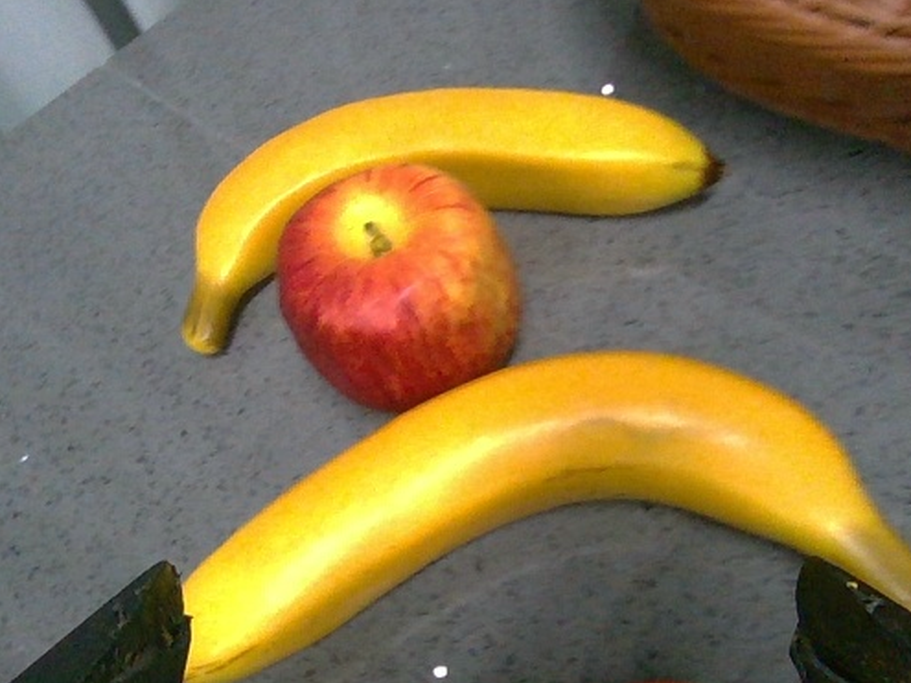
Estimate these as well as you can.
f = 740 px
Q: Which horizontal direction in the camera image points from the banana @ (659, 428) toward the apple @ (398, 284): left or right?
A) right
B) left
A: B)
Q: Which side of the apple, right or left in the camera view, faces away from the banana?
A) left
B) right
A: A)
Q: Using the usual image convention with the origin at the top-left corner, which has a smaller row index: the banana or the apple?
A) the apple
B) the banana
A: A)
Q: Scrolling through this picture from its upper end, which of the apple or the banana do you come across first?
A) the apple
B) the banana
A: A)
